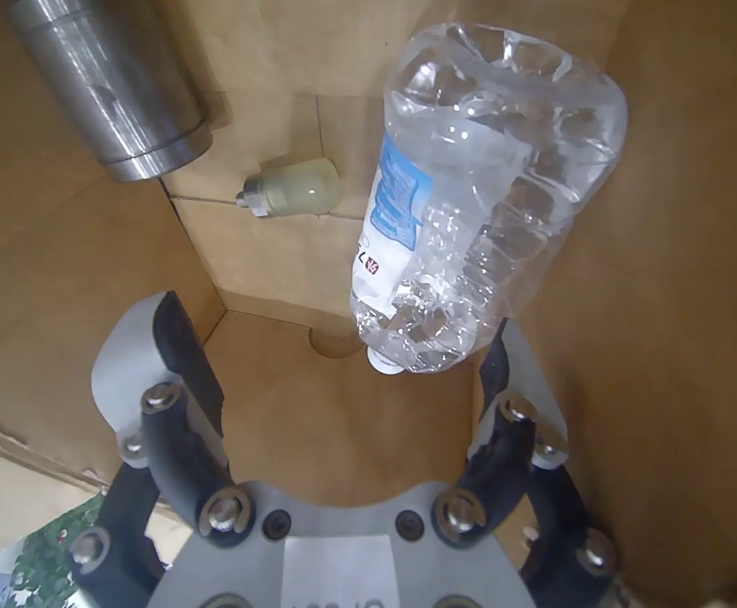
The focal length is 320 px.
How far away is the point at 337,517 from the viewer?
0.06 meters

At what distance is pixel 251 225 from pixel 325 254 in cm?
5.2

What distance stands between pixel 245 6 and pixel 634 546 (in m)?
0.21

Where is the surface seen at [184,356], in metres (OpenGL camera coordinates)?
(-0.055, -0.016, -0.092)

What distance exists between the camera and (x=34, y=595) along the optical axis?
2.17 meters

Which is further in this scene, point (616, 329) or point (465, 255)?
point (465, 255)

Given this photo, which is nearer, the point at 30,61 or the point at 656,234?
the point at 656,234

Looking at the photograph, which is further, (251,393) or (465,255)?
(251,393)

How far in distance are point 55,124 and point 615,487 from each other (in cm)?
24.1

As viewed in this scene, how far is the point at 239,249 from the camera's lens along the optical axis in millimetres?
224

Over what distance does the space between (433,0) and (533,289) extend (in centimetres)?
11.9

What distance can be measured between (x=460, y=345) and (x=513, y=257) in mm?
57

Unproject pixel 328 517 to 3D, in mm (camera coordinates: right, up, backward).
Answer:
(-8, -41, -59)

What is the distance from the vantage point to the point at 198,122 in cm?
13.9

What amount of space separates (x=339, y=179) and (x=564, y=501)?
6.21 inches

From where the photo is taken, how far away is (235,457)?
205 millimetres

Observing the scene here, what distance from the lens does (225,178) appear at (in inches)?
7.14

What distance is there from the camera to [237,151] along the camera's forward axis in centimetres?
16.7

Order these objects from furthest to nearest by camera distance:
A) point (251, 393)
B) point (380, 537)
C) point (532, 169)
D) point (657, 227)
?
1. point (251, 393)
2. point (532, 169)
3. point (657, 227)
4. point (380, 537)

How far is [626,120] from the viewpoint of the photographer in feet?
0.31

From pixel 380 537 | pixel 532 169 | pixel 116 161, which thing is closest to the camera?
pixel 380 537

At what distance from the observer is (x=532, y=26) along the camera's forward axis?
0.11 meters

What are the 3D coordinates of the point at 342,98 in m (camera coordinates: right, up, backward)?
(-0.011, 0.091, -0.137)
